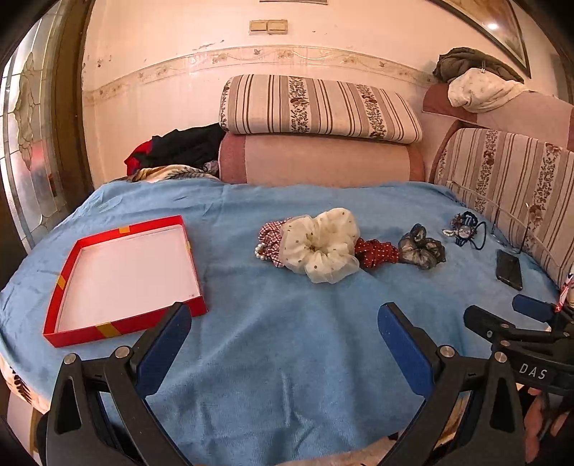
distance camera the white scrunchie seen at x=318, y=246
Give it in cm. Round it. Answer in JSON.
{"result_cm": 33}
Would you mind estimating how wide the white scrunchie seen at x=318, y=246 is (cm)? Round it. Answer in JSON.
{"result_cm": 12}
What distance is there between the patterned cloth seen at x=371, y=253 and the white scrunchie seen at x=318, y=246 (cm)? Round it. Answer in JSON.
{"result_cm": 9}
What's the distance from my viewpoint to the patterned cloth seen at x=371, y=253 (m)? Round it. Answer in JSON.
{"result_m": 0.34}
